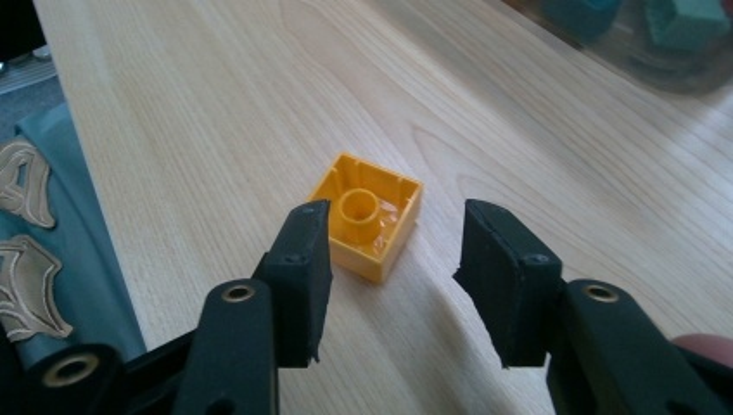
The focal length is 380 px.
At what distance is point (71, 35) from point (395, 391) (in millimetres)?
257

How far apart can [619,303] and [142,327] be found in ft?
0.451

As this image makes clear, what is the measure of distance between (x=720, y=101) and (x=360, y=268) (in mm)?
175

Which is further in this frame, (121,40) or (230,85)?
(121,40)

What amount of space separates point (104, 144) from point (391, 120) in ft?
0.431

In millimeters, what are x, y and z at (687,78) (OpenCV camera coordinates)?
(144, -58, 167)

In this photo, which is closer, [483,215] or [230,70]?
[483,215]

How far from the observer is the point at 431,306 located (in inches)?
4.90

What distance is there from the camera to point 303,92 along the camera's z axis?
180 millimetres

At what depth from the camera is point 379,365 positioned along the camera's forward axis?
0.116m

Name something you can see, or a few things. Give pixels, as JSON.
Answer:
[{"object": "orange brick", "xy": [370, 215]}]

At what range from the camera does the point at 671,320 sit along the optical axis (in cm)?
11.8

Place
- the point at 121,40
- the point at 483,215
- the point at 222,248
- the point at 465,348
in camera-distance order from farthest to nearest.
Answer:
the point at 121,40
the point at 222,248
the point at 465,348
the point at 483,215

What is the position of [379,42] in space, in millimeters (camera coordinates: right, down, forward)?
(7, -86, 195)

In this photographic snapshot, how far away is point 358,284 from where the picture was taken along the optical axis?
0.409ft

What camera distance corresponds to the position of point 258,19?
8.33 inches

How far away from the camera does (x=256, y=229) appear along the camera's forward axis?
143 millimetres

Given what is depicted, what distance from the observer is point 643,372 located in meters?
0.050
